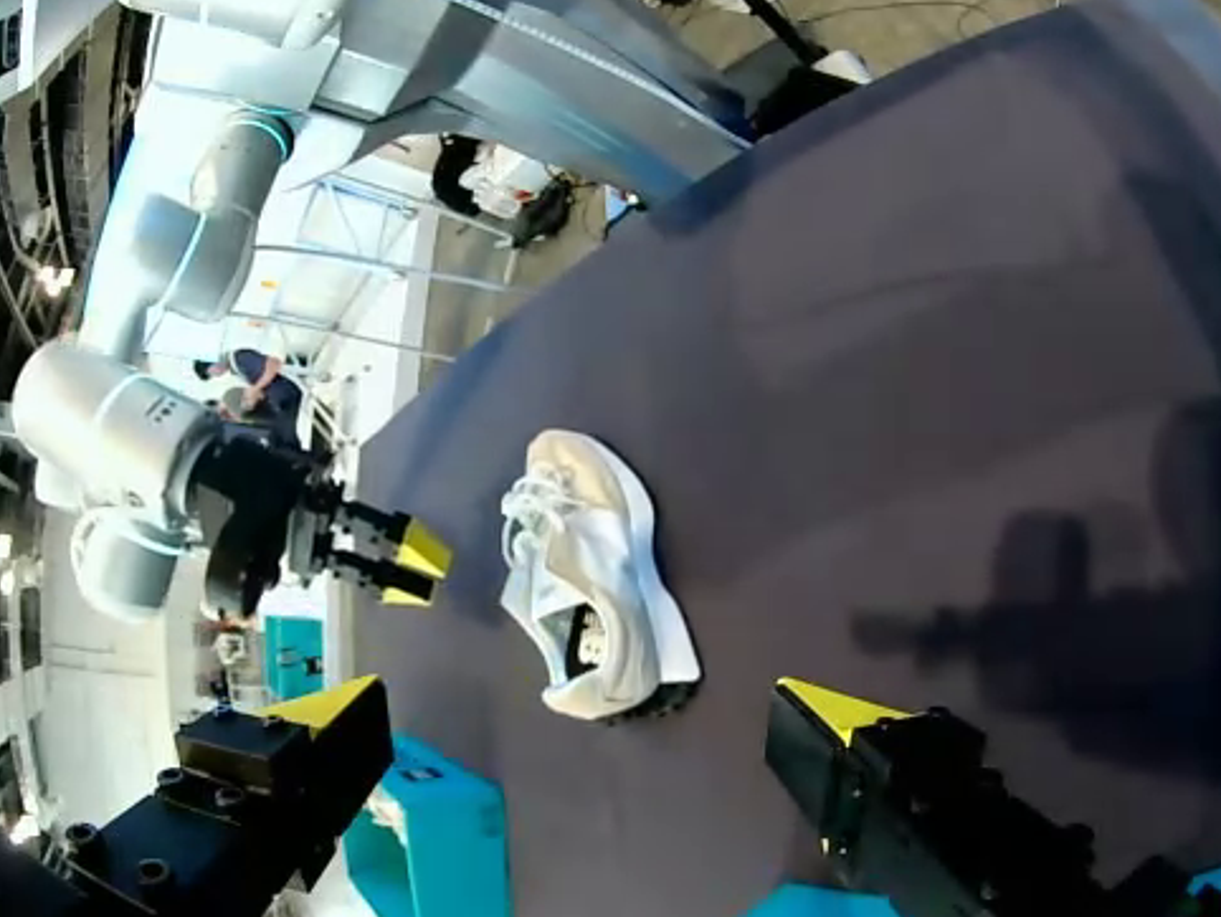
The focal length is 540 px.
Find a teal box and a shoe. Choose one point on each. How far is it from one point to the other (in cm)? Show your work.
Teal box: pixel (442, 898), depth ≈ 51.6 cm
Shoe: pixel (588, 594), depth ≈ 40.2 cm
Gap in the image plane ≈ 47.7 cm
Depth gap = 51.6 - 40.2 = 11.4 cm
Straight-line distance = √(gap in the image plane² + depth gap²) = √(47.7² + 11.4²) = 49.0 cm
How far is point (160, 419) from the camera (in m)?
0.28
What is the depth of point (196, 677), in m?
6.14
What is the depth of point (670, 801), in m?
0.41
